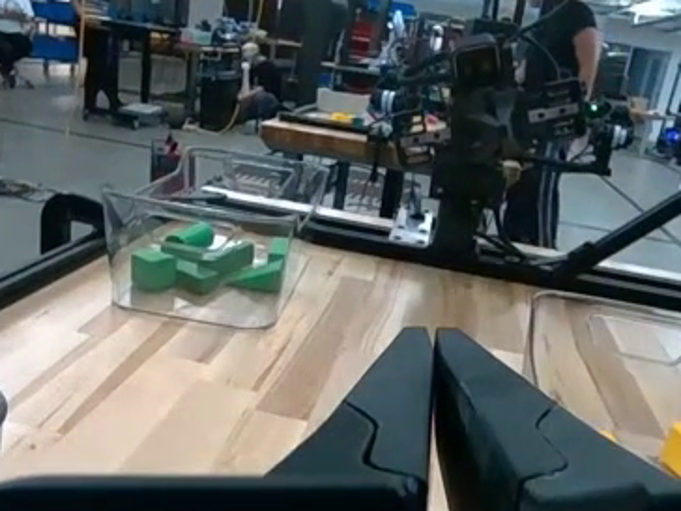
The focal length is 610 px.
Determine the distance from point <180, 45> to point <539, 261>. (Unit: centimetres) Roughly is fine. 481 centimetres
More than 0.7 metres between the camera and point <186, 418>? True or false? False
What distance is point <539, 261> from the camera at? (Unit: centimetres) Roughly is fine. 75 centimetres
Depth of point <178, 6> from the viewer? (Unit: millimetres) 4902 millimetres
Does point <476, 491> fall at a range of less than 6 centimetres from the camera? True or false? False
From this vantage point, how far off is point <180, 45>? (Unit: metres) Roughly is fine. 4.98 metres
